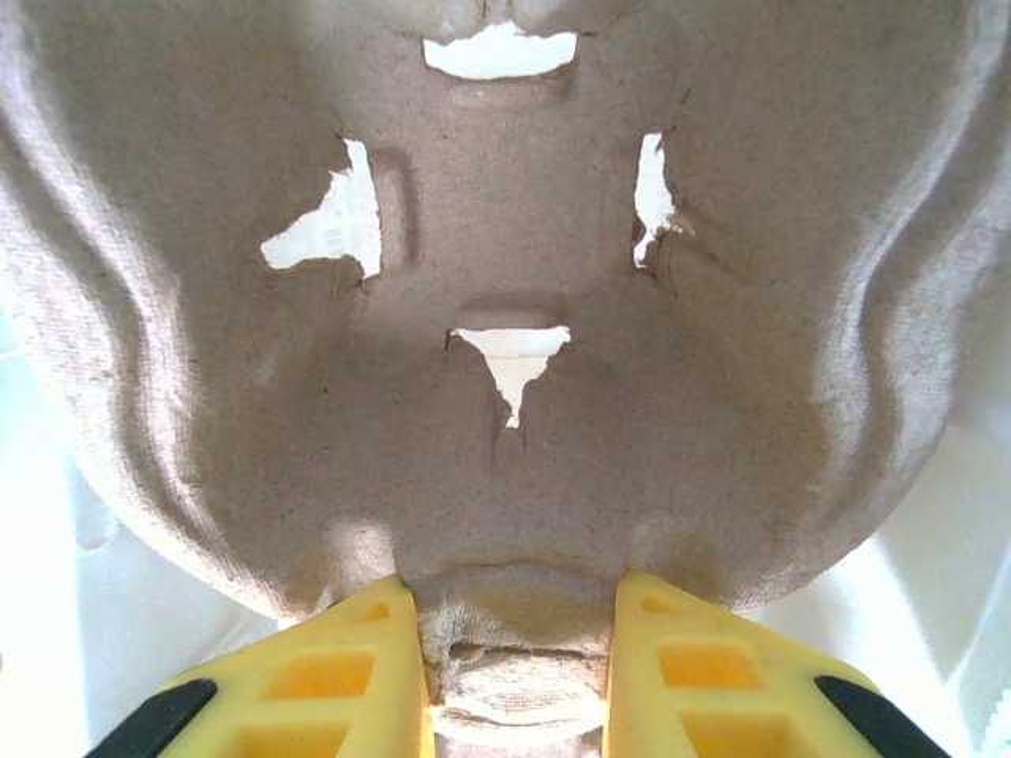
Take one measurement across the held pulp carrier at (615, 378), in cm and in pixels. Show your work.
Actual size ≈ 10.8 cm
Edge pixels: (45, 378), (951, 378)
Apparent size = 951 - 45 = 906 px
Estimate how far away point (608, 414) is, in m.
0.105
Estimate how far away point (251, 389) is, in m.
0.087
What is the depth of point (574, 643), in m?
0.082
